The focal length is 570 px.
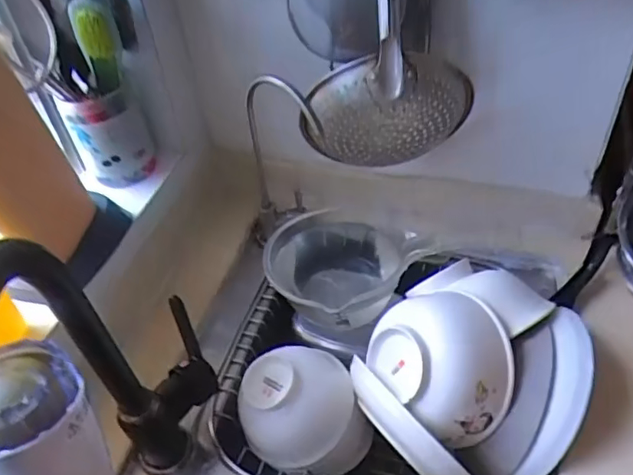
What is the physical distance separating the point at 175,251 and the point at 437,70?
451mm

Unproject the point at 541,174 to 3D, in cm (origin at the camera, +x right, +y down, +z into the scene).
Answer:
(31.7, -8.9, 81.0)

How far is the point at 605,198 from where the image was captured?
68.7cm

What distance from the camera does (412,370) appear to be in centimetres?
50.3

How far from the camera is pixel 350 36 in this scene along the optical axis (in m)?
0.603

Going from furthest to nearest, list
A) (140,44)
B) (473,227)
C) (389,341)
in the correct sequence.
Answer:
(473,227) → (140,44) → (389,341)

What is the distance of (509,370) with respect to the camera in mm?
506

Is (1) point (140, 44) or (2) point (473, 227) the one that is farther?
(2) point (473, 227)

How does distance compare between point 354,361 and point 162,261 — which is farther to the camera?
point 162,261

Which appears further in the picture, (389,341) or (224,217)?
(224,217)

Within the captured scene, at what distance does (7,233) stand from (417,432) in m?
0.404

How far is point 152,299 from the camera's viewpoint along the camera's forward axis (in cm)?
83.4

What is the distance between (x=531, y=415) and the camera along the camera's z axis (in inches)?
19.89

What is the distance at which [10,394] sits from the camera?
265mm

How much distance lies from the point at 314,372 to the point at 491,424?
17.3 centimetres

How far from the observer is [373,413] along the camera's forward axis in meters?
0.540

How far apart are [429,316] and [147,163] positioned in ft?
1.269

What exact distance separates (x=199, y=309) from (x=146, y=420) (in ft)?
1.150

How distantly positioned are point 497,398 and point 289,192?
1.263 ft

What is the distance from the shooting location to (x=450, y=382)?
0.496 m

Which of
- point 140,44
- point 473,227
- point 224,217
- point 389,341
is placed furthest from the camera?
point 224,217

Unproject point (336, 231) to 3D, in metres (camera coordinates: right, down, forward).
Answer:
(0.026, -0.007, 0.741)

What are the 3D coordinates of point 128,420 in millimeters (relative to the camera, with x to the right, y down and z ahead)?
(-161, 157, 491)
